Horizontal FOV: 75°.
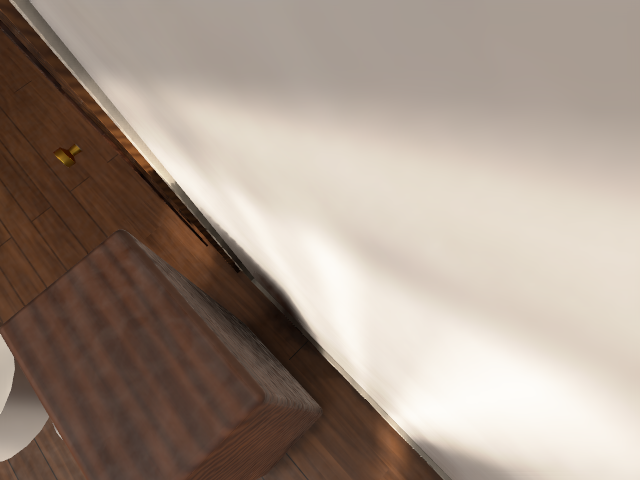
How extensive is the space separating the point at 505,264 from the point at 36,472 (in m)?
2.31

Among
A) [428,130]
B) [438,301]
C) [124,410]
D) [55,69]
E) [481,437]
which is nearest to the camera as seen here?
[428,130]

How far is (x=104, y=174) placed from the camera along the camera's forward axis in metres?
2.41

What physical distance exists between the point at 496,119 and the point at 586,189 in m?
0.03

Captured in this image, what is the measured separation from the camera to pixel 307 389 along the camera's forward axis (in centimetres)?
179.5

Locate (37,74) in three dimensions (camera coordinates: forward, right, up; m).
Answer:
(2.827, -1.922, 1.126)

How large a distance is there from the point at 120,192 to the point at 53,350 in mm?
1635

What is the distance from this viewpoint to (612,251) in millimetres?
98

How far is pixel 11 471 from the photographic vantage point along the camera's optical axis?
5.914ft

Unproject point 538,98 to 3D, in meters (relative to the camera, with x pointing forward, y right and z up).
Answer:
(0.083, 0.044, 0.028)

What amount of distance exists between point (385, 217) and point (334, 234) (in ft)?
0.30

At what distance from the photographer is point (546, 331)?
15.1 cm

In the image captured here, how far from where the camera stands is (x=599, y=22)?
6.5 centimetres

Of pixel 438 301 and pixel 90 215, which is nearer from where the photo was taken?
pixel 438 301

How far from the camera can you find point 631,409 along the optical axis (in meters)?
0.14

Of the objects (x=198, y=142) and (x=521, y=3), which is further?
(x=198, y=142)

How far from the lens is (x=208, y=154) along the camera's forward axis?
0.43 meters

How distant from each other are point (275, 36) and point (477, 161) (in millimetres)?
84

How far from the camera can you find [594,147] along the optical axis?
8.1cm

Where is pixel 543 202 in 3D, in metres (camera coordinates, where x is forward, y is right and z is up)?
(0.103, 0.056, 0.009)

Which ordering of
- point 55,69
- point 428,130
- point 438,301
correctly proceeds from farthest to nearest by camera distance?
point 55,69
point 438,301
point 428,130

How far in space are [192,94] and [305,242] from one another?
15.3 cm

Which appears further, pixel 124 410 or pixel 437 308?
pixel 124 410
